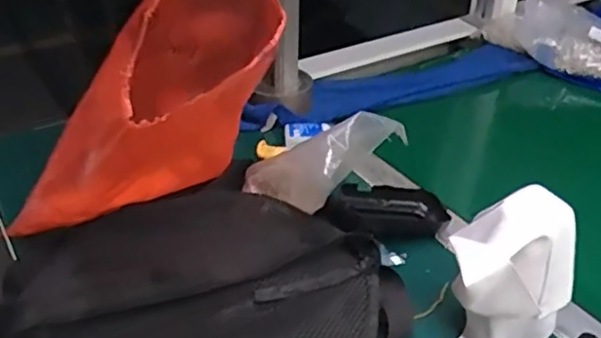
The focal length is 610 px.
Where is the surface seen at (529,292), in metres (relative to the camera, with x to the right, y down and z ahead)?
(0.169, 0.091, 0.448)

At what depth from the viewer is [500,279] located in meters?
0.441

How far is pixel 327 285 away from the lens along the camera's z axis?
0.496 meters

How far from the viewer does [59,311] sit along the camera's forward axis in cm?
48.2

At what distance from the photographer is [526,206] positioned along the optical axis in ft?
1.471

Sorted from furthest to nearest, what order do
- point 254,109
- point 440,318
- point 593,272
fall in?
point 593,272
point 254,109
point 440,318

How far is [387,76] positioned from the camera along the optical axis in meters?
0.900

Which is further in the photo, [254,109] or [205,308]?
[254,109]

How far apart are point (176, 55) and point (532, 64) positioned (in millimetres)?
554

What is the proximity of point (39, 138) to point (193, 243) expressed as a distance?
0.241 m

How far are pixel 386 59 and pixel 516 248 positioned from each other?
55.4 cm

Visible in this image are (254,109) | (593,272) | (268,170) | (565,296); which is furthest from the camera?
(593,272)

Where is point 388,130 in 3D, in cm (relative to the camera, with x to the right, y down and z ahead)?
(7.9, -3.5, 54.8)

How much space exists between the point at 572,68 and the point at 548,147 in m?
0.180

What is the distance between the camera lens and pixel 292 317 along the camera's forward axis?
0.484m

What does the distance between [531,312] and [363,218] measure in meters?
0.185

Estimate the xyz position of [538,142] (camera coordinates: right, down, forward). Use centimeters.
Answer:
(40.3, -4.5, 102.3)

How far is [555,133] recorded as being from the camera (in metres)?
0.988

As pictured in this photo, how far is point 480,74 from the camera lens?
0.900 meters

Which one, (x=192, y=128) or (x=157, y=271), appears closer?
(x=157, y=271)

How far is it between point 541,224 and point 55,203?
386 mm

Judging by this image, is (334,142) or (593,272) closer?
(334,142)

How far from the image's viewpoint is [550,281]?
45.5 cm
